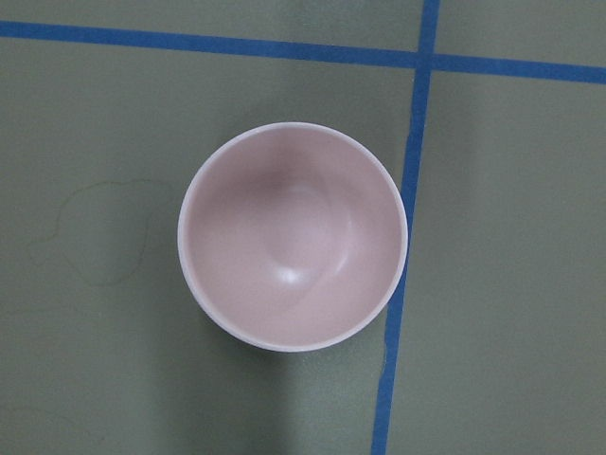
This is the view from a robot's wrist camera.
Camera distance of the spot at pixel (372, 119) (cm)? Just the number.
27.7
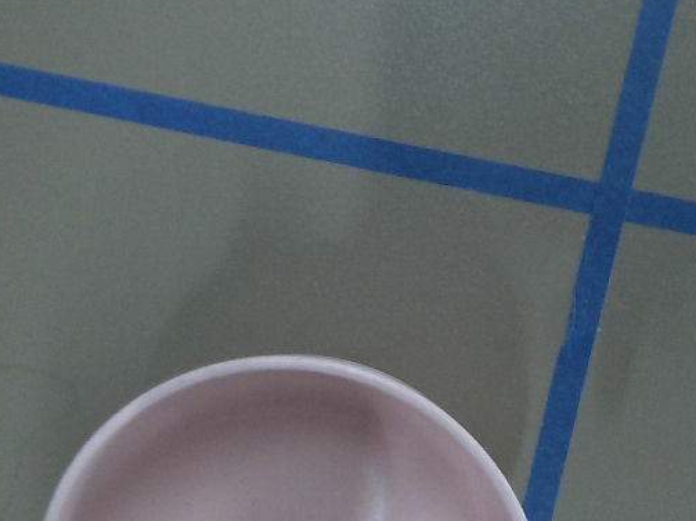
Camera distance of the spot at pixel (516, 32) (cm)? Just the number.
19.2
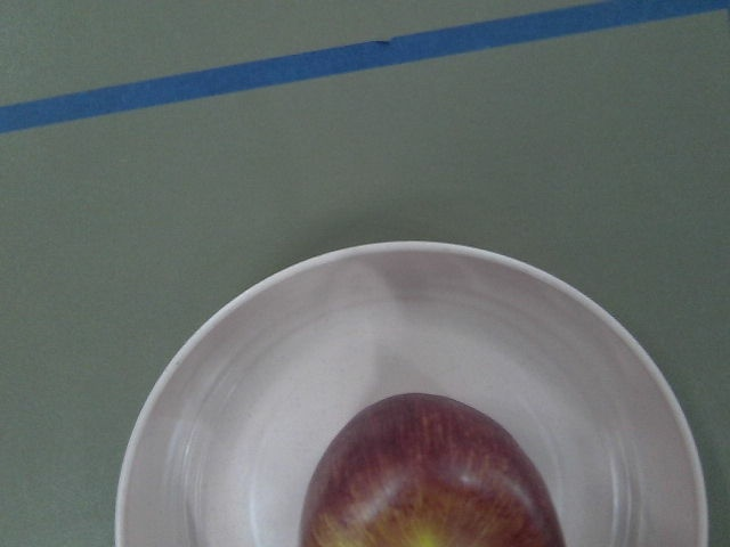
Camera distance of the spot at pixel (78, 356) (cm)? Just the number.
20.2
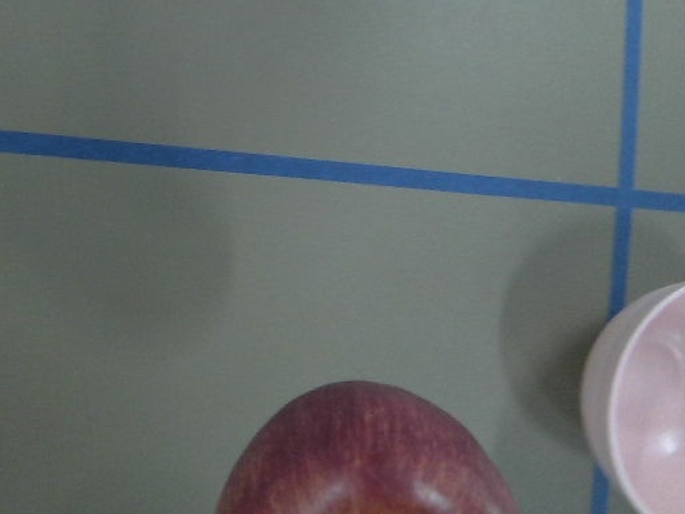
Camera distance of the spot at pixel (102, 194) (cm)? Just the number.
28.5
